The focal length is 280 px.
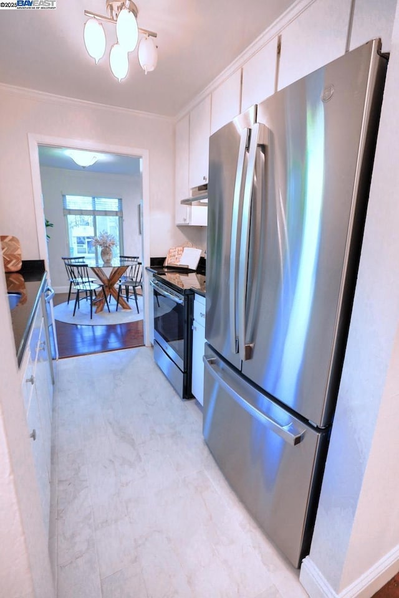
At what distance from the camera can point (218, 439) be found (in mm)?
1582

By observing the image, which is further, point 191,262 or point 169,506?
point 191,262

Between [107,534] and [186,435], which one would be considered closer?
[107,534]

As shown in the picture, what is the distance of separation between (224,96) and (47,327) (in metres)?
2.21

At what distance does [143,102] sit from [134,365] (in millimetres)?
2487

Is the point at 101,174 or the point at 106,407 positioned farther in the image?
the point at 101,174

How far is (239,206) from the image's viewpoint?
3.75 feet

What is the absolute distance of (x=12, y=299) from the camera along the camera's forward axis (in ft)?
5.54

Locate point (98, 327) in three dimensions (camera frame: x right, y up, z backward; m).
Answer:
(-1.39, -0.40, -3.90)

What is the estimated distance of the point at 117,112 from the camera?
2.74 meters

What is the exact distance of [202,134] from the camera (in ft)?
7.97

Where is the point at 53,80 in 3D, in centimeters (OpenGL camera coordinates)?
(-114, 171, -223)

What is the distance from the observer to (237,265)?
1199 millimetres

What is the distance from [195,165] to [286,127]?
5.96 feet

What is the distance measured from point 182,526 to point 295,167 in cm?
160

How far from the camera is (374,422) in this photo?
83 cm

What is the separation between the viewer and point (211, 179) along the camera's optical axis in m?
1.44

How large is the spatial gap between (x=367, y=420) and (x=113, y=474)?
140cm

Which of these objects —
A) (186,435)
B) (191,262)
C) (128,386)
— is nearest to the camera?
(186,435)

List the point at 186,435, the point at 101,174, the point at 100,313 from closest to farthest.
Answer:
the point at 186,435 → the point at 100,313 → the point at 101,174

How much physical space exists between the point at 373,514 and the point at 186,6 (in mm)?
2393

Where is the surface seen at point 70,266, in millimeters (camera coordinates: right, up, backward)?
(-2065, 513, -4543)

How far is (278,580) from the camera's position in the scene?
44.7 inches
